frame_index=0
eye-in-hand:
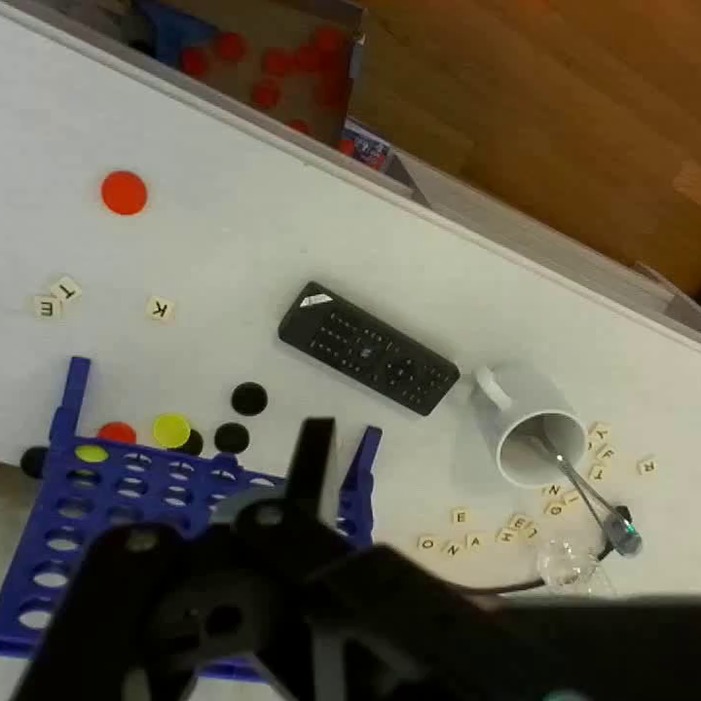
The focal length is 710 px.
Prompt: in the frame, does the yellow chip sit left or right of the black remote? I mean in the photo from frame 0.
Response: left

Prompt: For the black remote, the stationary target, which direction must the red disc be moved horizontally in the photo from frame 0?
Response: right

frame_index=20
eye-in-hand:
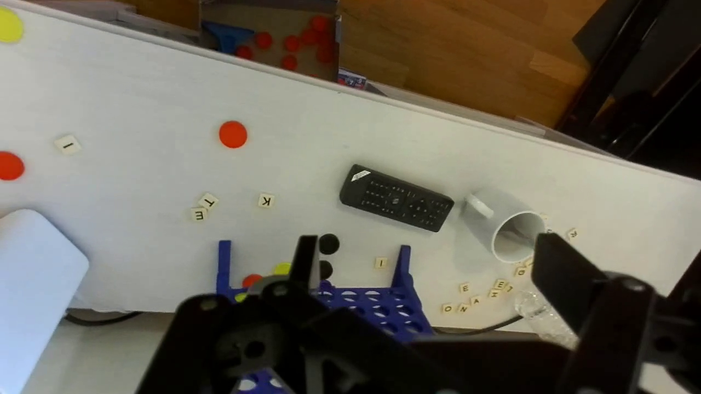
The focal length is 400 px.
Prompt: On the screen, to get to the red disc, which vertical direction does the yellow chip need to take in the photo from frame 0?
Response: up

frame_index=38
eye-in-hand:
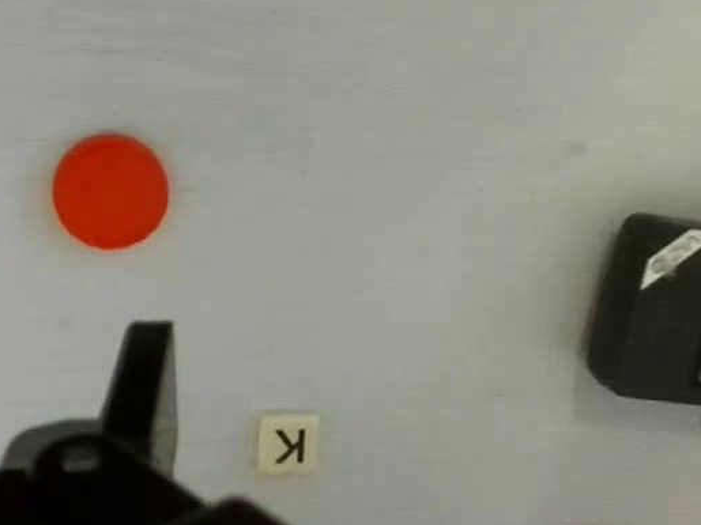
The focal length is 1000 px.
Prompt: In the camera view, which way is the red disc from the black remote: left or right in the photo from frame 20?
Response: left

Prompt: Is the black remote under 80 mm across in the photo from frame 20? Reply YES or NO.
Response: YES

